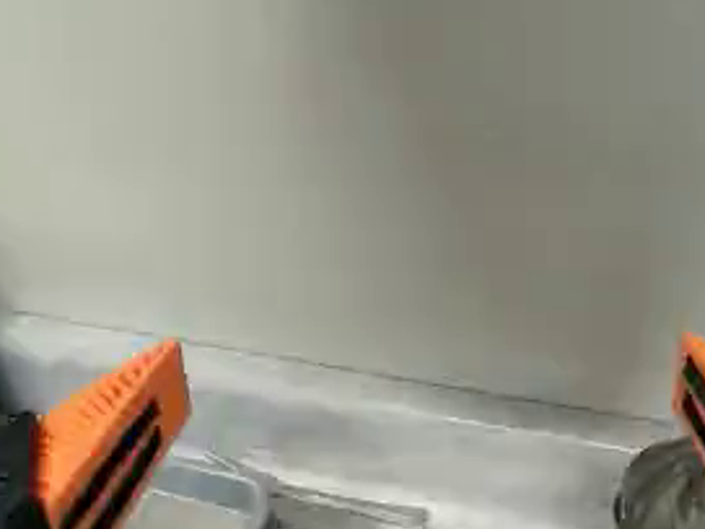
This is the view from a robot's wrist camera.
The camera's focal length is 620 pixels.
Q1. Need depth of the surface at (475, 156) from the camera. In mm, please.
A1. 314

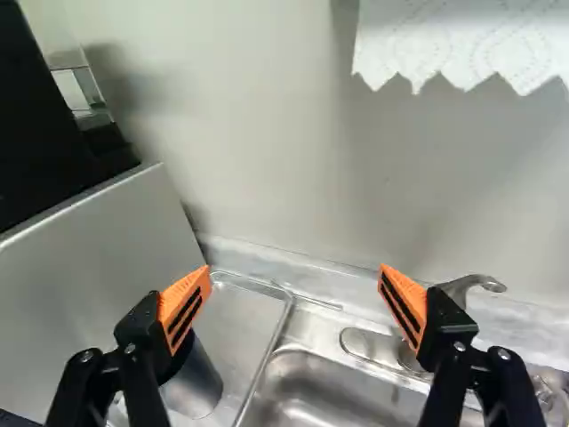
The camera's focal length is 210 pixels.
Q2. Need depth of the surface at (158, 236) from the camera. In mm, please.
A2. 397

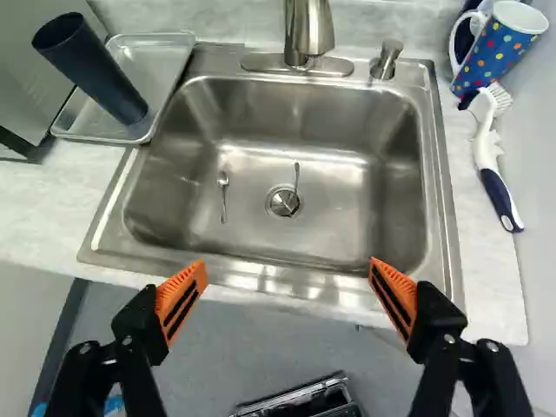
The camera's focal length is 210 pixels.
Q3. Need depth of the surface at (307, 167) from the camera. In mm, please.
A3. 641

